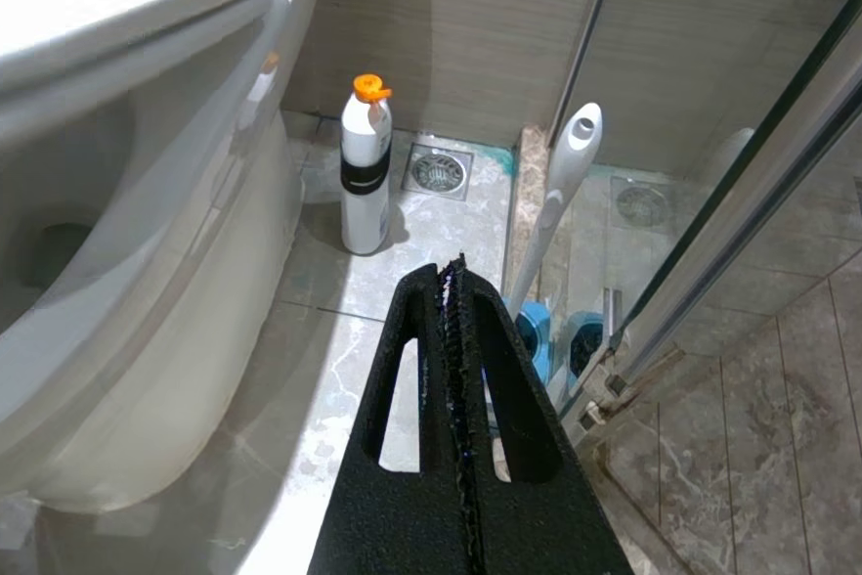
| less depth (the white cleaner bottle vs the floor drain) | The white cleaner bottle. |
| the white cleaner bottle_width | 6.1 centimetres. |
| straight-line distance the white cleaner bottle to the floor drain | 27.1 centimetres. |
